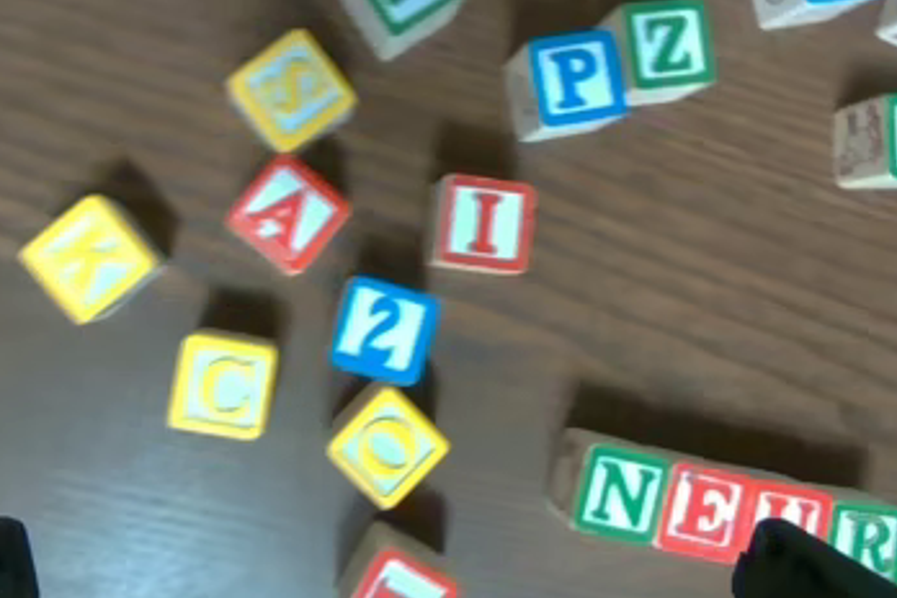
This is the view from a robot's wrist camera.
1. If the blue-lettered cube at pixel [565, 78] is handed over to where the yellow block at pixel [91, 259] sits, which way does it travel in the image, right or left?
left
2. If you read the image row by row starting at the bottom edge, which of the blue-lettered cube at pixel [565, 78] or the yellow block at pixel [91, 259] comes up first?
the yellow block
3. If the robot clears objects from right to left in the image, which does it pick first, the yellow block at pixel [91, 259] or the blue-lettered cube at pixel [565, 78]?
the blue-lettered cube
